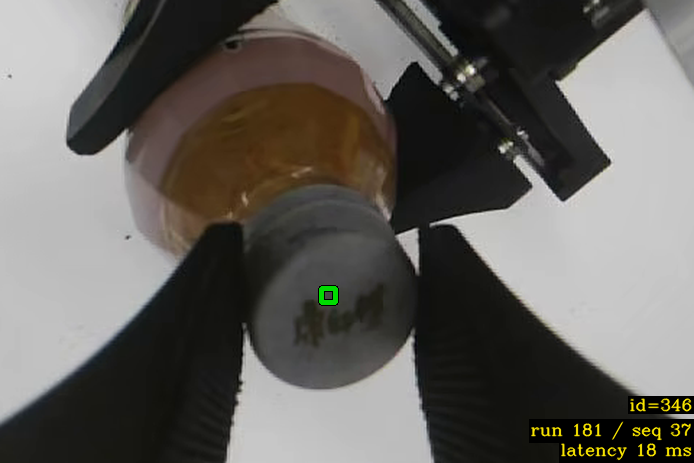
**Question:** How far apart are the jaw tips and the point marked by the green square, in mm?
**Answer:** 12 millimeters

